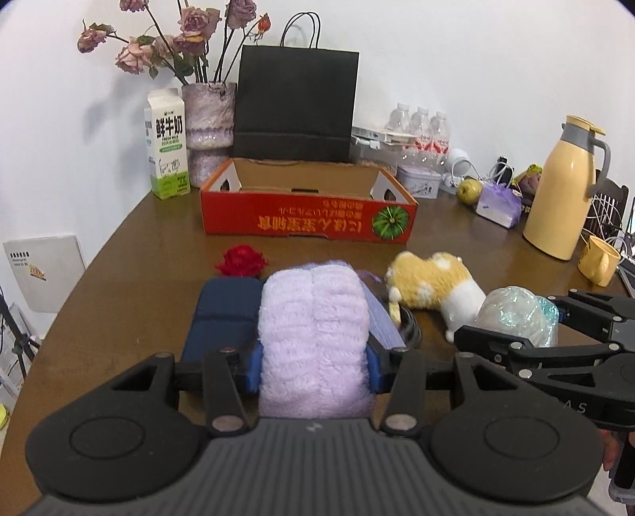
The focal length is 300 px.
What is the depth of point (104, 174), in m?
0.646
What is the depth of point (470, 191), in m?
0.658
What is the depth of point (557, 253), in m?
0.479
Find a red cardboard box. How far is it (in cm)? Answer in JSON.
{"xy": [336, 201], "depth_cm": 41.6}
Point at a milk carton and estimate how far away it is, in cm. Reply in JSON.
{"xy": [166, 112], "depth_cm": 47.5}
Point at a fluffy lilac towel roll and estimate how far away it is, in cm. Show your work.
Position in the image: (314, 314)
Endpoints: (261, 342), (367, 341)
Size in the image = √((367 - 261)² + (342 - 341)²) = 106 px
Actual size ≈ 4.6 cm
Distance = focal length × actual size / size in the image = 300 × 4.6 / 106 = 13.0 cm
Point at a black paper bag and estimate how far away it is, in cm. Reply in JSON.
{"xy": [296, 95], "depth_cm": 55.2}
